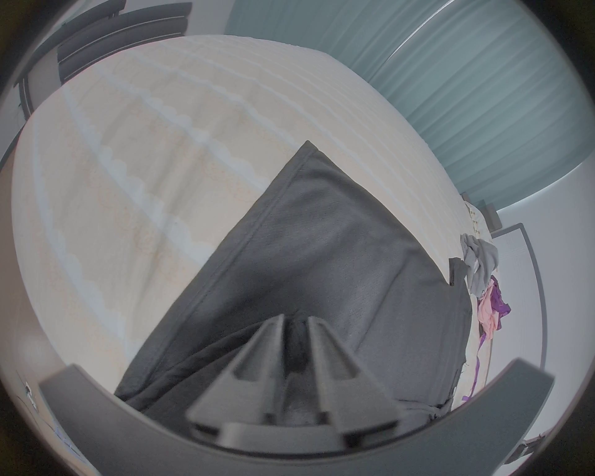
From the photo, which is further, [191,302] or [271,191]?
[271,191]

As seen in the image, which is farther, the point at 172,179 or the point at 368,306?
the point at 368,306

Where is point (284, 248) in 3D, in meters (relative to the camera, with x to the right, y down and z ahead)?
(-0.009, 0.007, 0.122)

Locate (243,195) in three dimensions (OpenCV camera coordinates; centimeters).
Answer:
(-4.3, -3.5, 12.5)

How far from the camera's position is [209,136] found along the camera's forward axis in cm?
12.7

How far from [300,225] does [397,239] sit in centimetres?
14.3

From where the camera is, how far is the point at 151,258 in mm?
83

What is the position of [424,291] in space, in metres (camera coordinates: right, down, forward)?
(0.188, 0.078, 0.193)

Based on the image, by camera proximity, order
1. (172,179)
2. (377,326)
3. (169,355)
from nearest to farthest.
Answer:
(169,355)
(172,179)
(377,326)

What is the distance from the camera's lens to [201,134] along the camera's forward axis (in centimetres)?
12.3

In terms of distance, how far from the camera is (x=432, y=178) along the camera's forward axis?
0.464 meters

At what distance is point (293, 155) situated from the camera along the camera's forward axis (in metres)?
0.164

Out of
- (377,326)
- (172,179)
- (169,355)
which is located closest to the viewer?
(169,355)

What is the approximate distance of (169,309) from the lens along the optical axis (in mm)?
79

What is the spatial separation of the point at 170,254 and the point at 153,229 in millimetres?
23

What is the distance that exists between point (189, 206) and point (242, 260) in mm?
56

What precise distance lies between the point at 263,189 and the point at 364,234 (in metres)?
0.112

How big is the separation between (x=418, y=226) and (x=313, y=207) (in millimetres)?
230

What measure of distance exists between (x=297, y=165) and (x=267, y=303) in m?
0.130

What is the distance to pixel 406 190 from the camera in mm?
276

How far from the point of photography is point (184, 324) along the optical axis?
79 mm

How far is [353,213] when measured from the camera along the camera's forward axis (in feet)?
0.547

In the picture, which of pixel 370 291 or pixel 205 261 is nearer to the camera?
pixel 205 261
